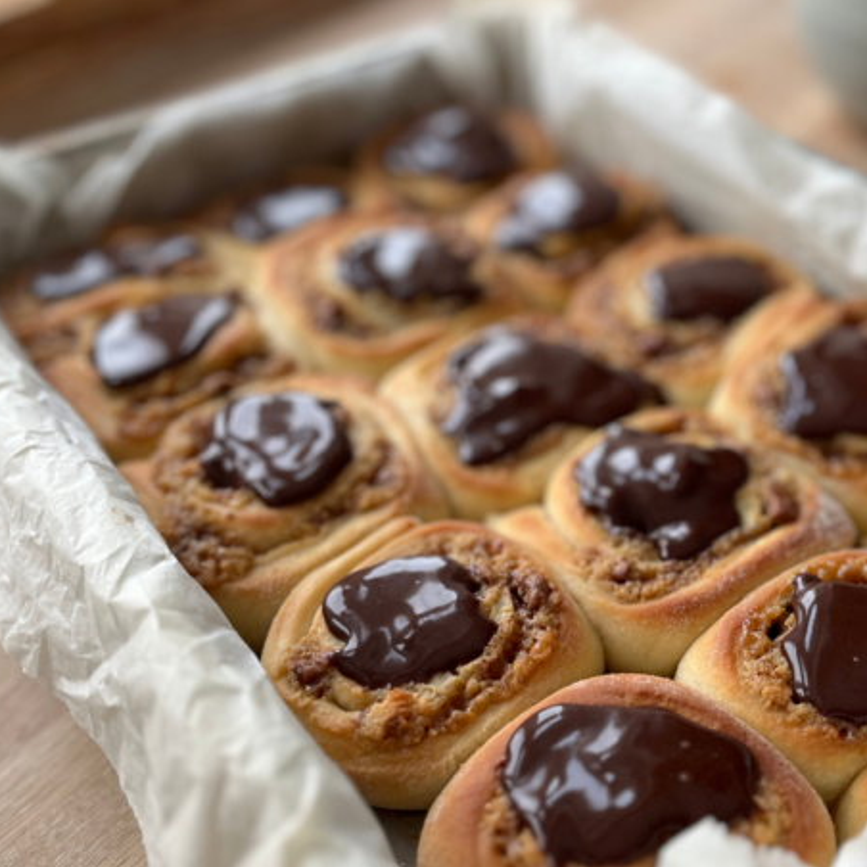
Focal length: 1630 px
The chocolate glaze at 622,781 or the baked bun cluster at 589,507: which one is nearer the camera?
the chocolate glaze
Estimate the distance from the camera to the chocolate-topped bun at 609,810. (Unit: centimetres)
approx. 31.3cm
